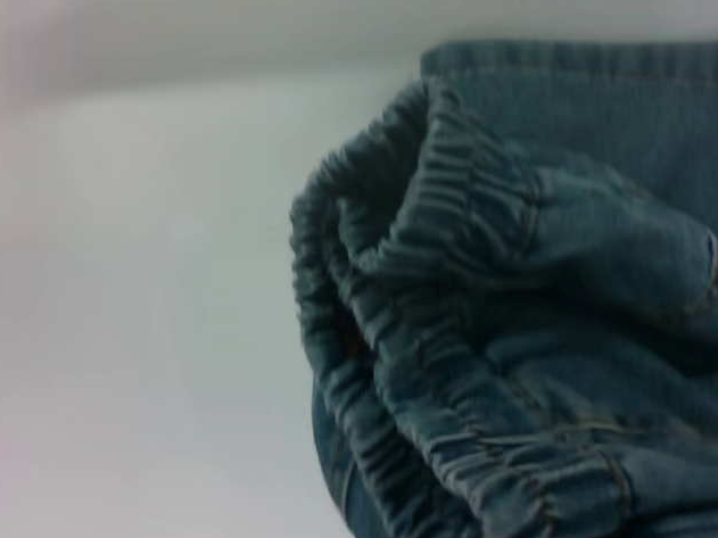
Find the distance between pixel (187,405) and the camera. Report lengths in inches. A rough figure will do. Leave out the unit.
11

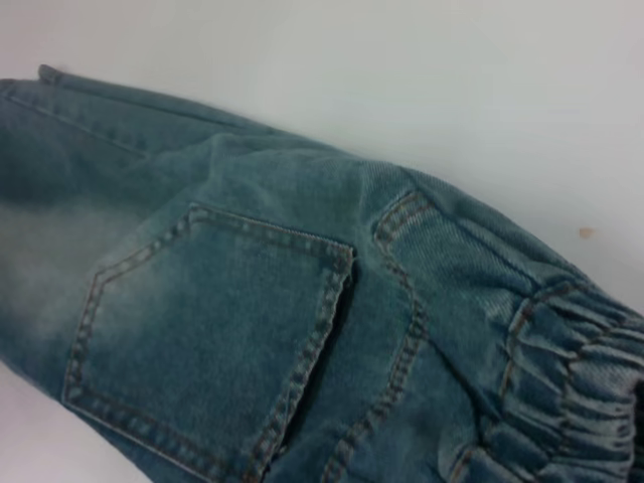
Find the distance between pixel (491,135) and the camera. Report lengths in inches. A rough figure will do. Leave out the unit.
11

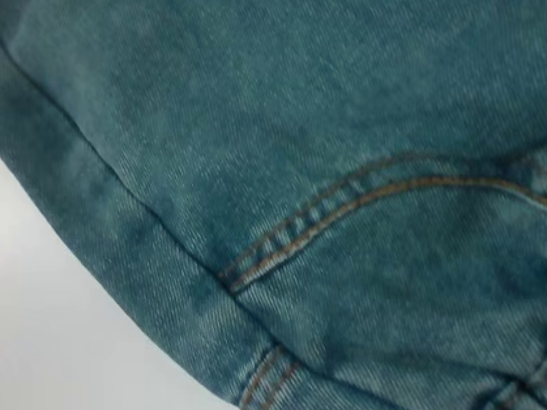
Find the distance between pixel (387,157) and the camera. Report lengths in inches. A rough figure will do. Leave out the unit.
9

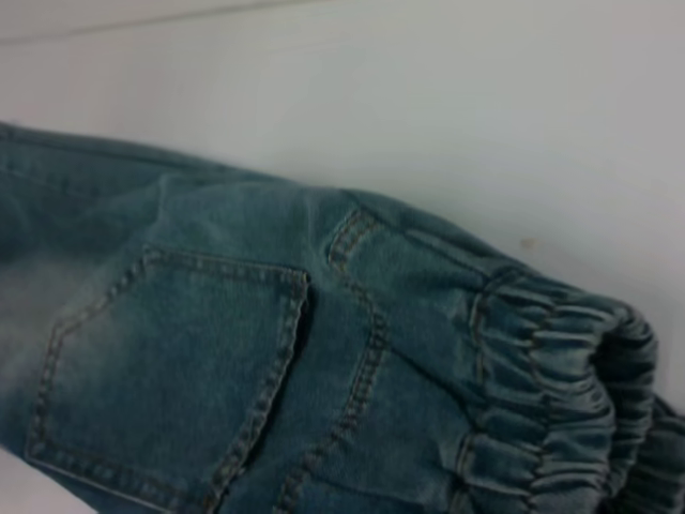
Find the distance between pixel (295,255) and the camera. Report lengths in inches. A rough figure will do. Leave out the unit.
11

